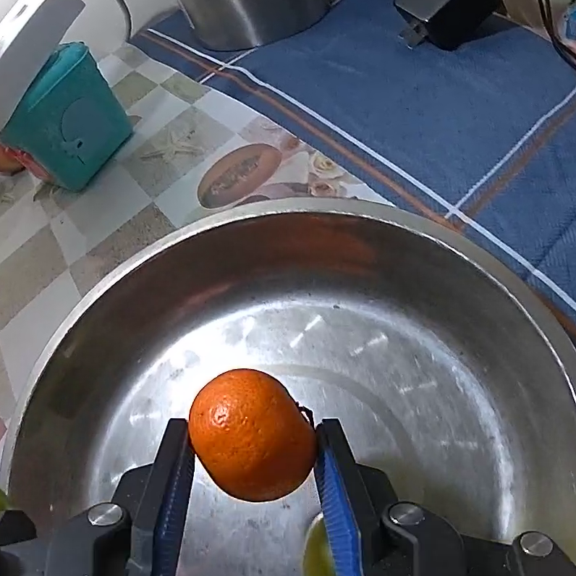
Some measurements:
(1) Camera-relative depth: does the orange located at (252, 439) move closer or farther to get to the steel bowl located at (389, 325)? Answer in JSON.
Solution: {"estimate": "farther"}
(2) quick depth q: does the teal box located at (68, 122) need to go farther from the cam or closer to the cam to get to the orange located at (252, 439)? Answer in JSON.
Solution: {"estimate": "closer"}
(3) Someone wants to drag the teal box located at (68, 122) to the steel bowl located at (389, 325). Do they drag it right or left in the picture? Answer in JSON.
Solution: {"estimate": "right"}
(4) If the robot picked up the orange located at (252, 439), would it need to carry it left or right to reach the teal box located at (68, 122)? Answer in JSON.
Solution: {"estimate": "left"}
